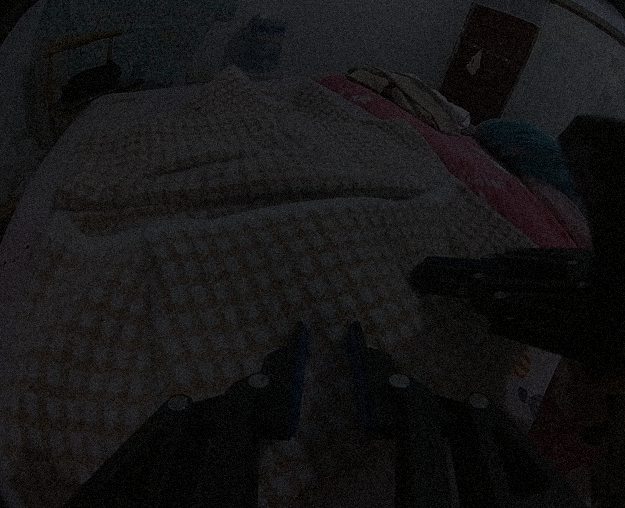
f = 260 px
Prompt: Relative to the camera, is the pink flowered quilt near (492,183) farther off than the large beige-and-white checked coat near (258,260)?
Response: Yes.

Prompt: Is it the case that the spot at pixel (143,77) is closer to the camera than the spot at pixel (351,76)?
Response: No.

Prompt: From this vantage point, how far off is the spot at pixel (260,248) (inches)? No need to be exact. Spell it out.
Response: Five inches.

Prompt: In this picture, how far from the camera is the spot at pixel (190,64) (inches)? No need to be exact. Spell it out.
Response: Forty-eight inches.

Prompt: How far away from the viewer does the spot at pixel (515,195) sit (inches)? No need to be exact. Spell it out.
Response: Fourteen inches.

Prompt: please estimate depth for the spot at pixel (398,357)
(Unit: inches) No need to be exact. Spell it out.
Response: Five inches.

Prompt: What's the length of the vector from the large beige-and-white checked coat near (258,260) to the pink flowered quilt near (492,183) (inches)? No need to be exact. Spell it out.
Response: Seventeen inches.

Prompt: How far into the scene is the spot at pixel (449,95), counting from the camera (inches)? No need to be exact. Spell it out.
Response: Eighty-five inches.

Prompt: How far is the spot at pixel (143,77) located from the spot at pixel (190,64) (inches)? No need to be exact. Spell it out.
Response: Thirteen inches.

